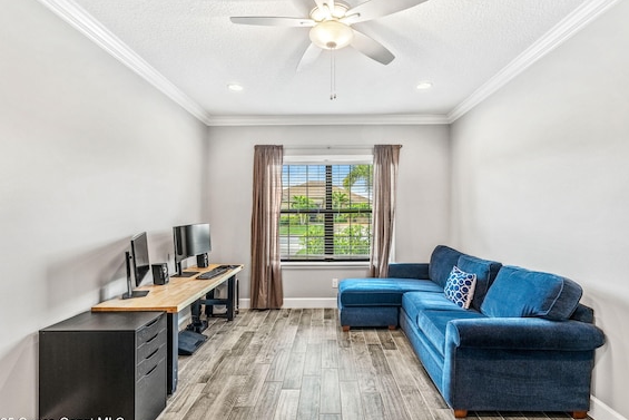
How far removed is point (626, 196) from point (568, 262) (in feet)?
2.14

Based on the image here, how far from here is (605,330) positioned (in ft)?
6.84

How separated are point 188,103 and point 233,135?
875mm

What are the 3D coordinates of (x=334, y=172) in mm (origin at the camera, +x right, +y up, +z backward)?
(308, 568, -5048)

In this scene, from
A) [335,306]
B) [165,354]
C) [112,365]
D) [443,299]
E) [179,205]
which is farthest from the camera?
[335,306]

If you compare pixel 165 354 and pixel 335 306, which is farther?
pixel 335 306

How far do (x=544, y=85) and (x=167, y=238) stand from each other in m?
3.83

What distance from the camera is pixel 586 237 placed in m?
2.20

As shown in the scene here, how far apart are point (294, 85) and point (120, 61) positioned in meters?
1.57

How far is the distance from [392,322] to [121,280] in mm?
2797

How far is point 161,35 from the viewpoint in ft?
8.60

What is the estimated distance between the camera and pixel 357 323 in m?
3.91

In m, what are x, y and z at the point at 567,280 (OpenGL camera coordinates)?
(1.72, -0.47, -2.23)

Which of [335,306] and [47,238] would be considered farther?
[335,306]

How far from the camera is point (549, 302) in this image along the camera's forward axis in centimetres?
221

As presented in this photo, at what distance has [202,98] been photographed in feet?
13.4

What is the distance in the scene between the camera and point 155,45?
2780mm

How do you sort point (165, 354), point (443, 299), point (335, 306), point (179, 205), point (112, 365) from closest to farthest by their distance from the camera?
point (112, 365)
point (165, 354)
point (443, 299)
point (179, 205)
point (335, 306)

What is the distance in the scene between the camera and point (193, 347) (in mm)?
3444

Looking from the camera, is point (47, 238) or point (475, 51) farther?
point (475, 51)

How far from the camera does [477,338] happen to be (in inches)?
85.7

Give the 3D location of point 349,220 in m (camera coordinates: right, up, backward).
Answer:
(0.52, -0.15, -5.05)

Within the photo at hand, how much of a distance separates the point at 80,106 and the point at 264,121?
262 cm
